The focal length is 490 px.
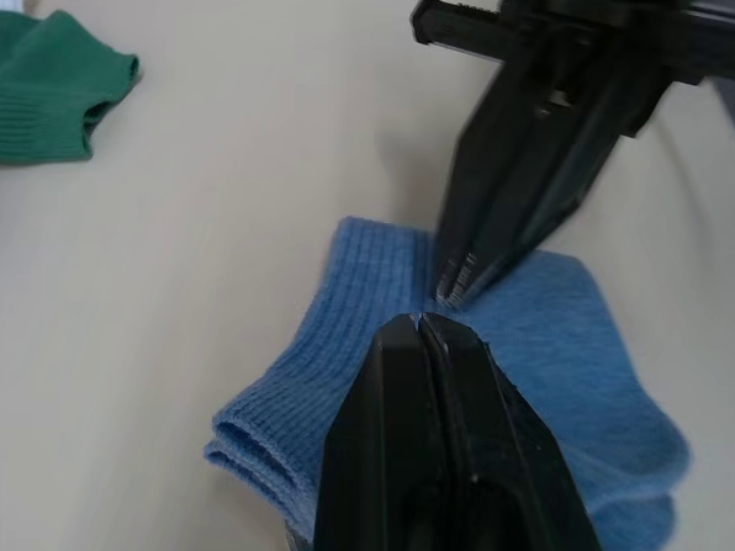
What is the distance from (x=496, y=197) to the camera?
0.11 meters

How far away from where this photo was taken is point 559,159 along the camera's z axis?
10.9cm

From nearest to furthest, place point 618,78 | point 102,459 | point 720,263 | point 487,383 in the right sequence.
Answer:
point 487,383 → point 618,78 → point 102,459 → point 720,263

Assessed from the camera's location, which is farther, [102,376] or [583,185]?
[102,376]

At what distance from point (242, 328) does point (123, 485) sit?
2.16 inches

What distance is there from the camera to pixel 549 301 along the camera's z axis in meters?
0.13

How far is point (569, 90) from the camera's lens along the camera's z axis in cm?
11.5

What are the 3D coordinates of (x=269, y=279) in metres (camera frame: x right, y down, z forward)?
(-0.034, 0.001, 0.168)

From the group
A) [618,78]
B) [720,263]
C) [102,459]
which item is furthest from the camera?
[720,263]

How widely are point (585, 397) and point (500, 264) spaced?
0.140 ft

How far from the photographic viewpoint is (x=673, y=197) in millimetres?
193

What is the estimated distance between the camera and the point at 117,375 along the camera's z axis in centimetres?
15.1

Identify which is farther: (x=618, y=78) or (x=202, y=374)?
(x=202, y=374)

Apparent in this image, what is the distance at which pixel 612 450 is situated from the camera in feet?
0.36

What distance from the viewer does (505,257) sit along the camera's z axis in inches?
4.34

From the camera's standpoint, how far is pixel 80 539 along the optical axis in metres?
0.13

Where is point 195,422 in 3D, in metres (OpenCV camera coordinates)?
(-0.050, 0.043, 0.142)

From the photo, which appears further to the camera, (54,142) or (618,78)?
(54,142)

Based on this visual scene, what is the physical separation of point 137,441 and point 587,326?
0.431ft

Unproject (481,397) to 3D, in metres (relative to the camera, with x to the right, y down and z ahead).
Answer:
(0.016, 0.017, 0.066)

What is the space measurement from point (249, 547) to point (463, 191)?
0.10 m

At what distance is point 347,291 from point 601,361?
7.0 cm

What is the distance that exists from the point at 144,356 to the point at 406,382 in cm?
11.4
